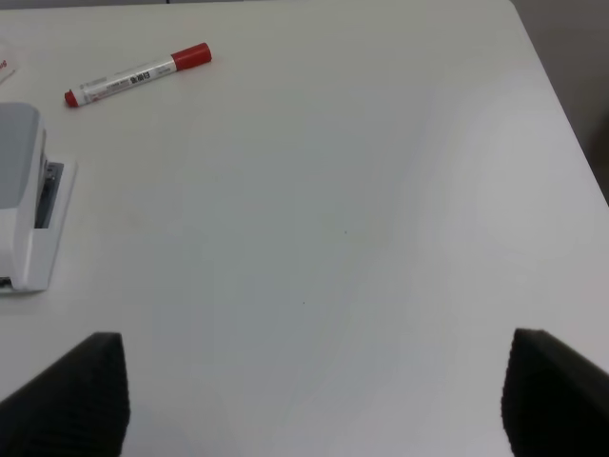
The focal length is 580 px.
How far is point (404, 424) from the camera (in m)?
0.374
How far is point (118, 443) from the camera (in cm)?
11.4
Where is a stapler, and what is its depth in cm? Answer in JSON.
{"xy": [24, 195], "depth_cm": 41.3}
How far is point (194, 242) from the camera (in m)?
0.459
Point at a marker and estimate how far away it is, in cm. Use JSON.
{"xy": [138, 72], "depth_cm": 55.8}
